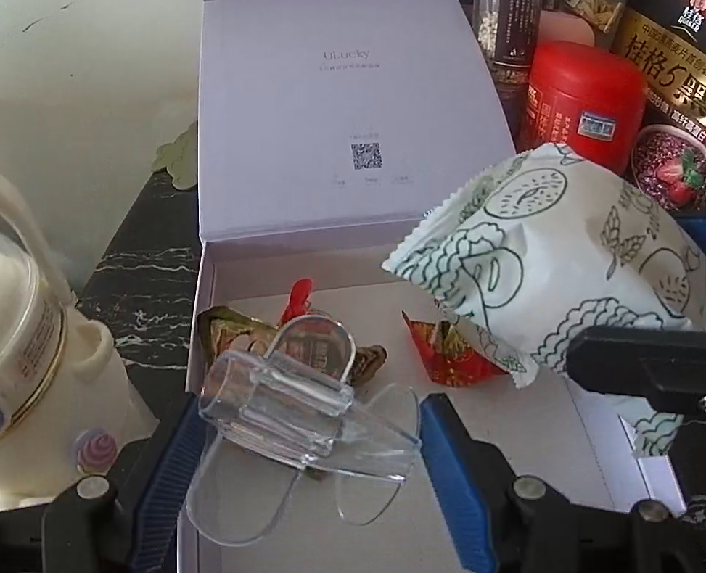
Operator: Of the two, point (427, 253) and point (425, 70), which is closest to the camera?
Robot: Point (427, 253)
Operator: What is the distance between the camera and point (48, 188)? [centimetres] Round it.
Robot: About 60 centimetres
Operator: is point (99, 109) nearer to camera compared to point (445, 489)
Robot: No
Operator: How far away from the viewer does point (317, 251) sit? [centimetres] Round it.
Robot: About 29 centimetres
Operator: At what distance from the camera does point (317, 143) appear? [centimetres] Round it.
Robot: About 29 centimetres
Operator: dist point (99, 109) to point (48, 188)? [centimetres] Round it.
Robot: About 20 centimetres
